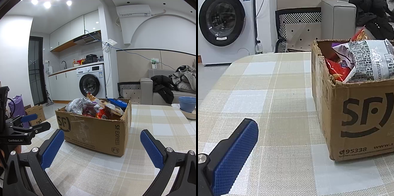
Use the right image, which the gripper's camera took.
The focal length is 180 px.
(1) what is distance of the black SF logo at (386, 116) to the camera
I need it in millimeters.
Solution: 206 mm or so.
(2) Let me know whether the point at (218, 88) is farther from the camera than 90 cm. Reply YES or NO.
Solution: NO
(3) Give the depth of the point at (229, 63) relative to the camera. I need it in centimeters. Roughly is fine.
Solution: 223 cm from the camera.
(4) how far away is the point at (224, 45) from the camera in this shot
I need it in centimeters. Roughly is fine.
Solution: Close to 201 cm.
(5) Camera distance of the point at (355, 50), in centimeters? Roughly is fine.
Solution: Its depth is about 23 cm.
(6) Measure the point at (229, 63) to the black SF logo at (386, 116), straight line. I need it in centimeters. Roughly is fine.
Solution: Looks like 229 cm.
